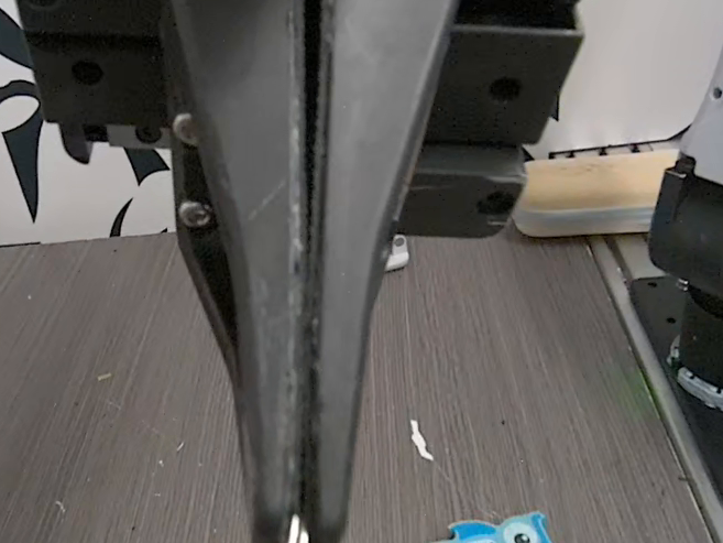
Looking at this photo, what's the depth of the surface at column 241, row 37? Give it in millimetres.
102 millimetres.
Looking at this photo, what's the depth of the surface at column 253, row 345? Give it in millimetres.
92 millimetres.
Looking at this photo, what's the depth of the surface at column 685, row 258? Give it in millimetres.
452 millimetres.
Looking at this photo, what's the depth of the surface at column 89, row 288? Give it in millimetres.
686 millimetres.
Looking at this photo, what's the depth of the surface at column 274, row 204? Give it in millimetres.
96 millimetres.
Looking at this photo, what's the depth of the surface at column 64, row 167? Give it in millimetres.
788 millimetres.
